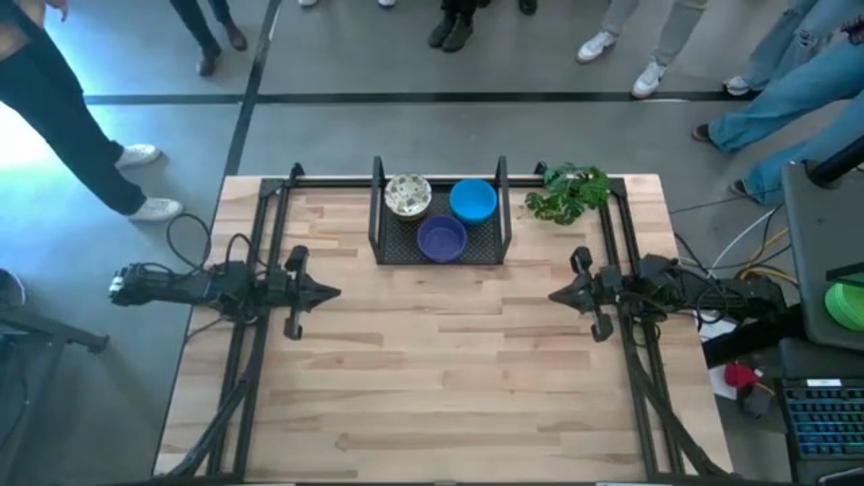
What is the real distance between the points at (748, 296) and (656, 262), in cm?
23.4
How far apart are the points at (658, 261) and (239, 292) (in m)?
0.78
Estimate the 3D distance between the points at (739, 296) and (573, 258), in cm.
32.4
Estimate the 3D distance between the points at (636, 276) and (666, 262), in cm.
5.8
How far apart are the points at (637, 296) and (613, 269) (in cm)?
9.9
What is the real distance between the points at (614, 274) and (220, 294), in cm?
74.6
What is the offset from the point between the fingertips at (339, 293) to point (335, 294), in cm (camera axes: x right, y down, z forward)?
-0.7, 0.2, -0.7
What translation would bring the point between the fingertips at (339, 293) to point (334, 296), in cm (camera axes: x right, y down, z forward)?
-0.9, 0.5, -0.7
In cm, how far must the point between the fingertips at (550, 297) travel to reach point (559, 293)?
2.0
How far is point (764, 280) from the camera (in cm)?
85.6
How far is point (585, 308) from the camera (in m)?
0.85
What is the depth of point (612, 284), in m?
0.79
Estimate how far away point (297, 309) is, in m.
0.85
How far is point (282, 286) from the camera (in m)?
0.80
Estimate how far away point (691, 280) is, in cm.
85.5
